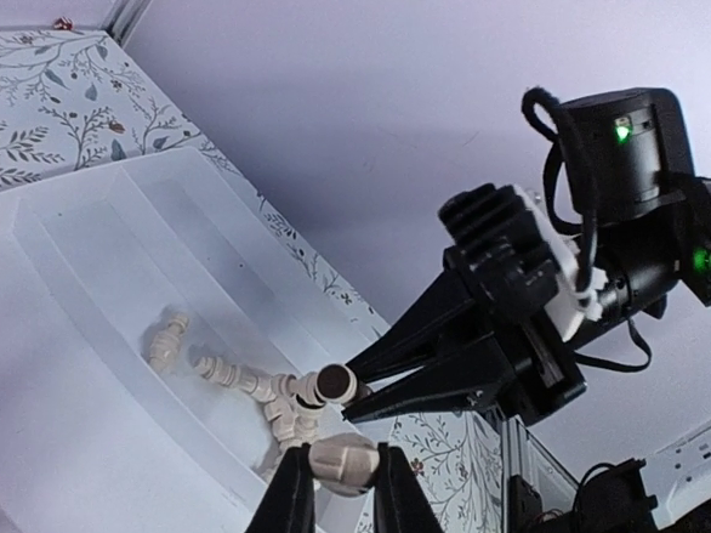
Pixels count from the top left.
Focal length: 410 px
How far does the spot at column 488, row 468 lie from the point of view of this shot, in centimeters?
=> 41.3 centimeters.
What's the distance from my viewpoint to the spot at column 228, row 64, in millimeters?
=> 429 millimeters.
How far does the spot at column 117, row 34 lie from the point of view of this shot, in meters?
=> 0.417 meters.
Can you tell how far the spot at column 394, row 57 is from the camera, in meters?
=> 0.392 meters.
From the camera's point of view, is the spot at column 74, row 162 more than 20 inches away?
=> No.
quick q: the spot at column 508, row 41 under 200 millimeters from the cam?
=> No.
